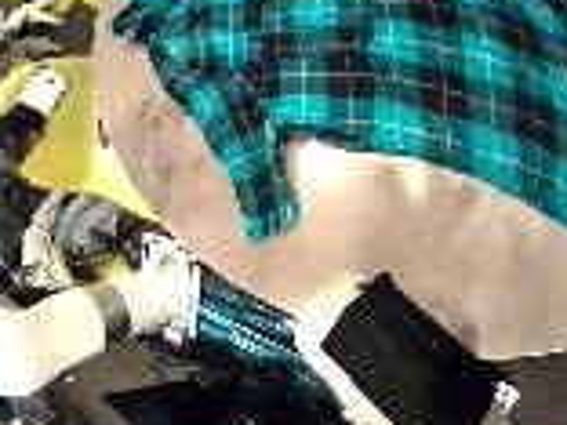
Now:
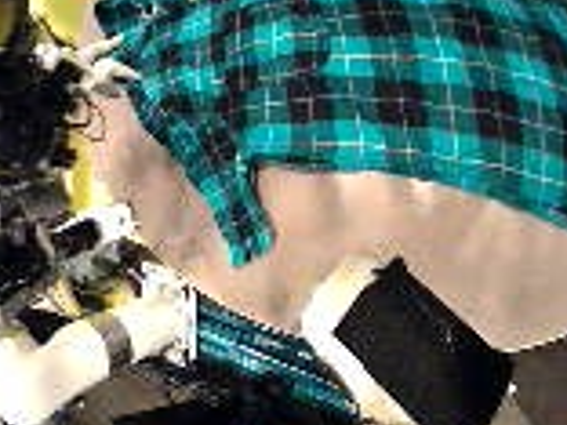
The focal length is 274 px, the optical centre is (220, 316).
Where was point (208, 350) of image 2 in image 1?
[209, 329]
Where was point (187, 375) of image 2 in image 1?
[184, 355]
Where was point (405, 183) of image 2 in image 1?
[440, 173]
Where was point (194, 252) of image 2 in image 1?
[206, 222]
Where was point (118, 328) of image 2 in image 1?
[116, 299]
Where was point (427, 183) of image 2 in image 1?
[461, 176]
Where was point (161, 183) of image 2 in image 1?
[176, 148]
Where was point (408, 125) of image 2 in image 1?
[449, 115]
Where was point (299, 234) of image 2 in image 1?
[325, 212]
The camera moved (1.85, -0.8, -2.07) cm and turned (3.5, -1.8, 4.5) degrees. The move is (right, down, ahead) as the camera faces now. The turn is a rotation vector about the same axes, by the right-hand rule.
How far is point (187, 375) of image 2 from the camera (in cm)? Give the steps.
In image 1: (184, 355)
Lens distortion: small
Corrected for the turn = (184, 355) rotated by (-3.5, 1.8, -4.5) degrees = (196, 374)
Shift in x = 196 - 187 = 9 px, too small to triangulate
Depth by eye ≈ 53.5 cm
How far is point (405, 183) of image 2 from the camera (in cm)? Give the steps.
In image 1: (440, 173)
Lens distortion: too large to triangulate
Depth by eye ≈ 19.1 cm
